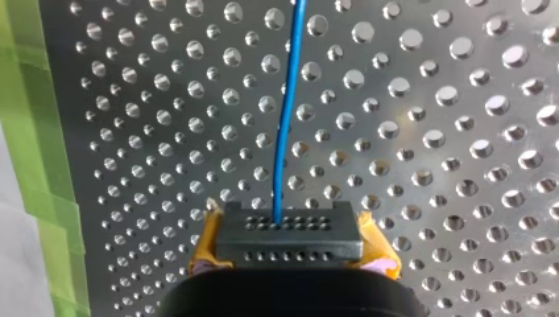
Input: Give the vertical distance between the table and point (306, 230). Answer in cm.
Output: 9.1 centimetres.
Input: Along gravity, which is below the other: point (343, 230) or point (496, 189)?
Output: Point (496, 189).
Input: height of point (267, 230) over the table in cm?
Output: 9.4 centimetres.
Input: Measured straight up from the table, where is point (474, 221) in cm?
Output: 0.0 centimetres.
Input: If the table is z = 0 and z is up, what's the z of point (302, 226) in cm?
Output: 8.9 centimetres.
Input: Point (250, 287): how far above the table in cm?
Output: 12.5 centimetres.
